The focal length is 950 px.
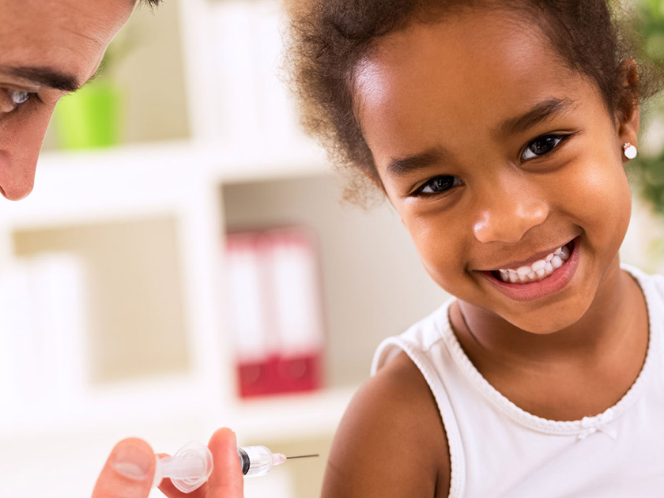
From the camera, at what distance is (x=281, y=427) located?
8.63ft

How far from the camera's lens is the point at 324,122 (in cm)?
123

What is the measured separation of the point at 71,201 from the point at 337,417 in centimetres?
95

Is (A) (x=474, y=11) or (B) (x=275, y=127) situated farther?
(B) (x=275, y=127)

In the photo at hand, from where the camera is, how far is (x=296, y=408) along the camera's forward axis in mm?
2633

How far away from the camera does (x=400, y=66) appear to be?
1.01 metres

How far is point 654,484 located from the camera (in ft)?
3.75

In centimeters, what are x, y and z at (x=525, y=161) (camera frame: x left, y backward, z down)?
(-20, -99, -9)

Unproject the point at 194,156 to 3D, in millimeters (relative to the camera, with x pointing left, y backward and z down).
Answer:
(378, -2589, -255)

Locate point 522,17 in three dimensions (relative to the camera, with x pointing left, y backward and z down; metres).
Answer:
(-0.20, -1.01, -0.24)

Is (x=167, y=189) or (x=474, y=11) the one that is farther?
(x=167, y=189)

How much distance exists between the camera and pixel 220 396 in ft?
8.58

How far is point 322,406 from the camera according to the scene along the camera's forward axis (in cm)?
263

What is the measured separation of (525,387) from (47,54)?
683 millimetres

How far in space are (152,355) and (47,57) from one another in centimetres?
206

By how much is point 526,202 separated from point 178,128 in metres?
2.11

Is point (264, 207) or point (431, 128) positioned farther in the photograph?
point (264, 207)

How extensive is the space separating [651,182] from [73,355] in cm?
167

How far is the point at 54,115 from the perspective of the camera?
112 inches

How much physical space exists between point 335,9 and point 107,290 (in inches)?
79.3

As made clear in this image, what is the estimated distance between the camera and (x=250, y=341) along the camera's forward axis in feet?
8.57
